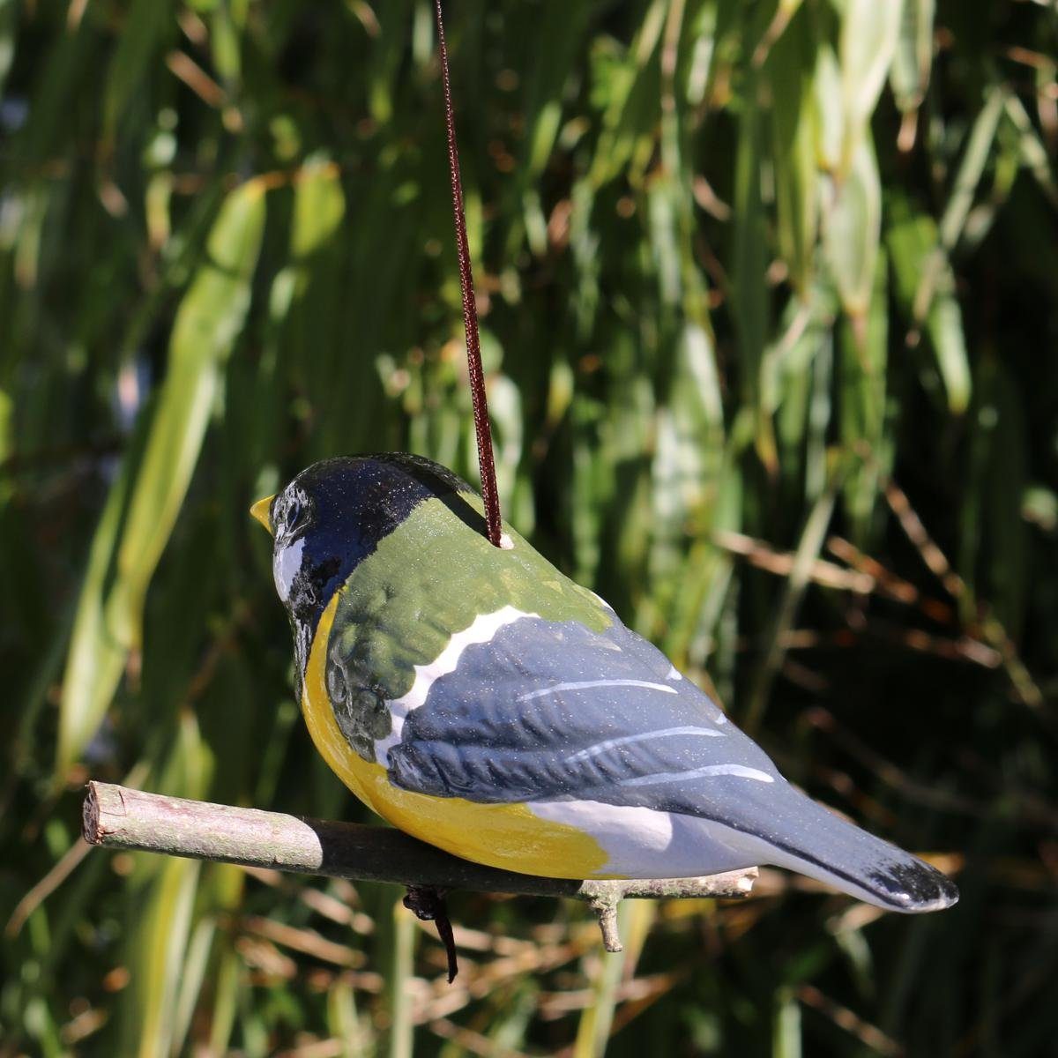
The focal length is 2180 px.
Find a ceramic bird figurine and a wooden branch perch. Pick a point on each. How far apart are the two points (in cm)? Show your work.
Ceramic bird figurine: at (528, 703), depth ≈ 34.2 cm
Wooden branch perch: at (348, 851), depth ≈ 35.1 cm
Gap in the image plane ≈ 3.8 cm
Depth gap = 35.1 - 34.2 = 0.9 cm
Distance = sqrt(gap in the image plane^2 + depth gap^2) = sqrt(3.8^2 + 0.9^2) = 3.9 cm
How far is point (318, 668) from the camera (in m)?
0.363
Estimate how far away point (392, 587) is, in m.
0.357
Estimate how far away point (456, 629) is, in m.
0.349
